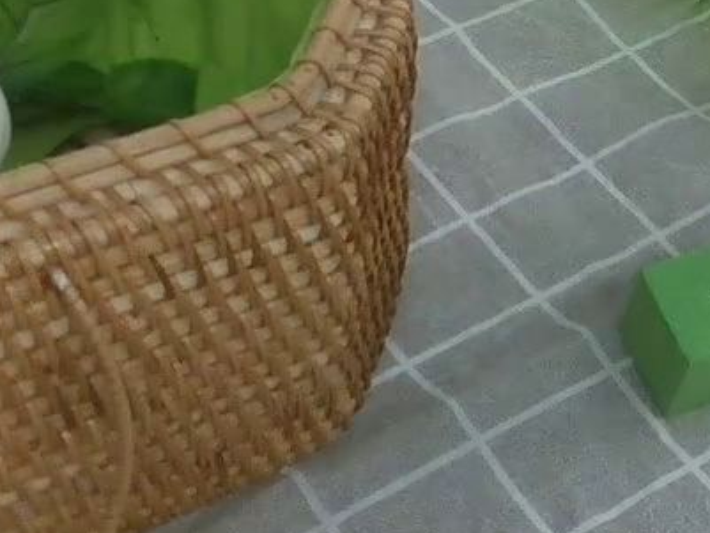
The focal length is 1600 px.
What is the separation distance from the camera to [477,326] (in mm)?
485

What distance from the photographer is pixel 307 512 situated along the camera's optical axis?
0.440m

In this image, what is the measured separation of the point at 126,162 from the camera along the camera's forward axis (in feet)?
1.179

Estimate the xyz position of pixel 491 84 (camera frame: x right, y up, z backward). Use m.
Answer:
(0.047, 0.063, -0.555)

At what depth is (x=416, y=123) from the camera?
1.779ft

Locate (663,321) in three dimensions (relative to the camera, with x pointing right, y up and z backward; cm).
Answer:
(8.6, -1.5, -44.3)

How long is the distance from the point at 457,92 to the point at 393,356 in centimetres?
11.7

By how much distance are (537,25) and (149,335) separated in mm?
247

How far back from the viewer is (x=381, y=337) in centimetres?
46.5

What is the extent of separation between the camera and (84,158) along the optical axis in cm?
35.6

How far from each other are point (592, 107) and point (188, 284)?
8.59 inches

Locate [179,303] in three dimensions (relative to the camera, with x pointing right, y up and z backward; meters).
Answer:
(-0.040, -0.009, -0.379)

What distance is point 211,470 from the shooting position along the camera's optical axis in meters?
0.431

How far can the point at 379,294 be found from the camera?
440mm

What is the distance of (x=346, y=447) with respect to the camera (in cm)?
45.3
